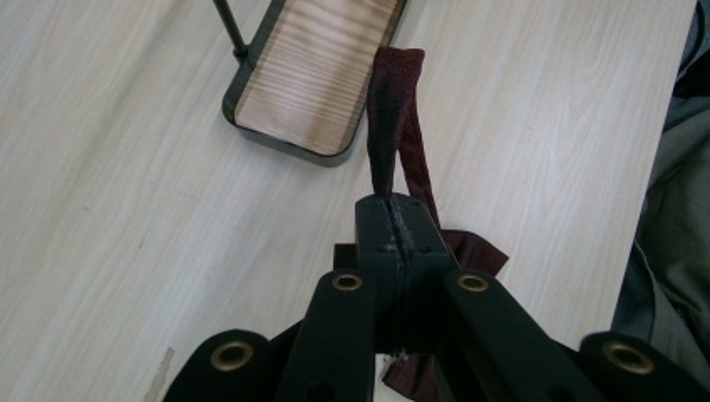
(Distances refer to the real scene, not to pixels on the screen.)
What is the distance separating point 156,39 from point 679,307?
1.658ft

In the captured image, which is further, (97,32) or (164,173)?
(97,32)

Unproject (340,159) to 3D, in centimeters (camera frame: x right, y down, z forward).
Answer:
(-1.1, -3.0, 26.7)

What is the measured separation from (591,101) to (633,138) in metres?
0.044

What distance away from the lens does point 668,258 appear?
31.6 centimetres

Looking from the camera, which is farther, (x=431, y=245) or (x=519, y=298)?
(x=519, y=298)

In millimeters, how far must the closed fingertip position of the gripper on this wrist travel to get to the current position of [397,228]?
19

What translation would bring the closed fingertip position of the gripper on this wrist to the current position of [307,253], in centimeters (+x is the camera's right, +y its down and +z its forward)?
(-4.5, 3.1, 15.7)

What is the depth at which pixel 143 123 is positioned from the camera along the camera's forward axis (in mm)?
288

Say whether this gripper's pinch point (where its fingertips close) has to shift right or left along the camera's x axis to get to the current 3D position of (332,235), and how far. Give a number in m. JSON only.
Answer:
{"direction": "left", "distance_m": 0.027}

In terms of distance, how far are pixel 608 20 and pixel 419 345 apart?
13.91 inches

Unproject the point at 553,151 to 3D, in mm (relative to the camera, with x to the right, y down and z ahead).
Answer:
(157, -39, 286)

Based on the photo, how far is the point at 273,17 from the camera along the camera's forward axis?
0.966 feet

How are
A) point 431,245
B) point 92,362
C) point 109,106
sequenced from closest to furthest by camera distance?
point 431,245
point 92,362
point 109,106

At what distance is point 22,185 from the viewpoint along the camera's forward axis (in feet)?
0.911

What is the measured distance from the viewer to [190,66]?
0.297 m

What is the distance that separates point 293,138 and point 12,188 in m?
0.220

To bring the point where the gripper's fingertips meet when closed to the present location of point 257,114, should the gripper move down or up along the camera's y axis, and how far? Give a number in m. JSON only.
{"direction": "up", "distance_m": 0.074}

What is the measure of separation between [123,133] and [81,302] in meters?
0.131

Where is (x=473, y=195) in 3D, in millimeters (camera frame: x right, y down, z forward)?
(91, -5, 280)

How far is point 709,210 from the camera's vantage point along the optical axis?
30.1cm

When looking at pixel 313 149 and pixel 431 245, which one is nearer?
pixel 431 245

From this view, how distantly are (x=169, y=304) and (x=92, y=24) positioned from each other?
243mm

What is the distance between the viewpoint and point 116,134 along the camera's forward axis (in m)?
0.286

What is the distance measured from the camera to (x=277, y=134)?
0.277 metres

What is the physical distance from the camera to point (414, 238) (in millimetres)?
89

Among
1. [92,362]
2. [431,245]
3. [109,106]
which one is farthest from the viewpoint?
[109,106]
